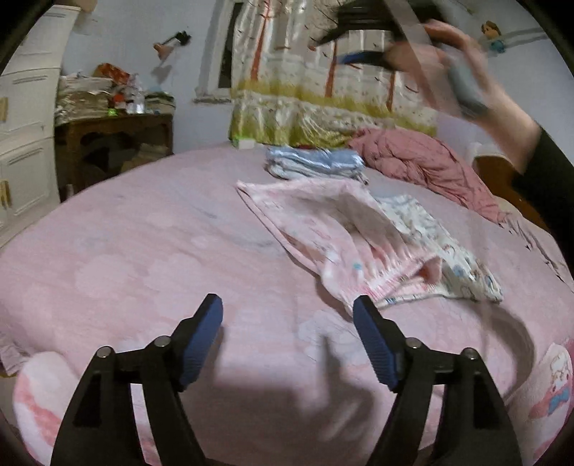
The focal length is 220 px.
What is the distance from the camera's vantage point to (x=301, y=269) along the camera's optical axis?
23.3cm

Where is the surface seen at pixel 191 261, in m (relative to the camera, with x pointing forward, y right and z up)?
(0.214, -0.098, -0.023)

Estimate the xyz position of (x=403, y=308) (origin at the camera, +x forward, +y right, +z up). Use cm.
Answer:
(19.3, 12.0, -7.0)

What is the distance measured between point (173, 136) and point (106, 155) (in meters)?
0.526

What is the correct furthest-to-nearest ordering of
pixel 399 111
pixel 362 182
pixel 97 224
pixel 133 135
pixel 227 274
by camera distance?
pixel 399 111
pixel 133 135
pixel 362 182
pixel 97 224
pixel 227 274

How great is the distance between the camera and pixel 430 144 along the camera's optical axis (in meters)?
1.001

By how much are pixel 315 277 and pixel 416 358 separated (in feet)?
0.541

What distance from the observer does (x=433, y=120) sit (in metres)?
1.170

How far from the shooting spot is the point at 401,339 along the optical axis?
0.073 meters

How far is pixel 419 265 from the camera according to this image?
0.206 metres

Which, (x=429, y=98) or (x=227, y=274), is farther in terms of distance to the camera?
(x=227, y=274)

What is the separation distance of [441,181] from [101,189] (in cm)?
138.6

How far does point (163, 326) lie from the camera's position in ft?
0.451

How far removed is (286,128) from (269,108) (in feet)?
0.563

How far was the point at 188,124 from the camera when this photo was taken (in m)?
1.314

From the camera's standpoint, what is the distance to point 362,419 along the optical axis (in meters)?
0.097

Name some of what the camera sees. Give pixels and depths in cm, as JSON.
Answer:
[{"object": "curtain", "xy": [323, 72], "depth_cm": 110.9}, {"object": "pink bed", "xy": [143, 258], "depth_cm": 20.0}, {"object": "crumpled rose quilt", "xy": [423, 161], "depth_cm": 97.4}, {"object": "white patterned garment", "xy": [448, 247], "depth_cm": 30.6}]

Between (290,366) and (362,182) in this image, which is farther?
(362,182)
